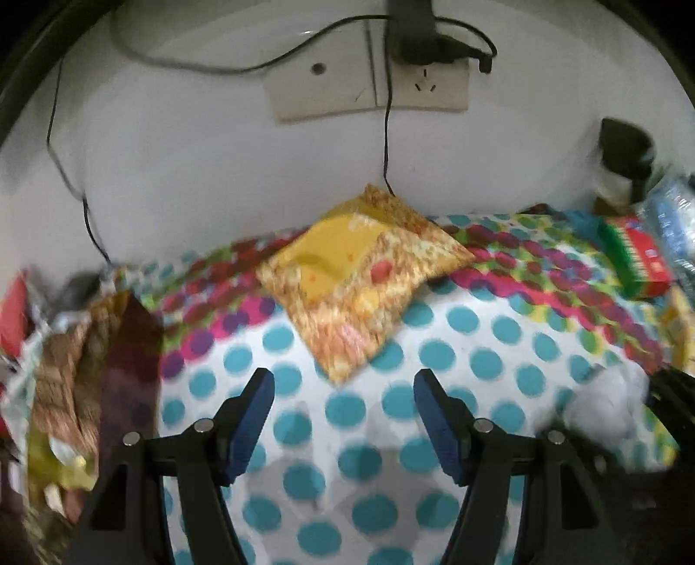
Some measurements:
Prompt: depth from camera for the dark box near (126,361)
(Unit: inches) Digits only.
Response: 5.6

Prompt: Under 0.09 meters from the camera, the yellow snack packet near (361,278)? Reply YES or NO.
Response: NO

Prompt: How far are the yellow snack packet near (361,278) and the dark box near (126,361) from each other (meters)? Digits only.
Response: 0.185

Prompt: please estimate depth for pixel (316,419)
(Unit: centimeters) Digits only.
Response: 14.9

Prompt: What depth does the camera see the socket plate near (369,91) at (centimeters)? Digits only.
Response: 17.0

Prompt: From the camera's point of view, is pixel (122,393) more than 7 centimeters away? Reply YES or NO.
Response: YES

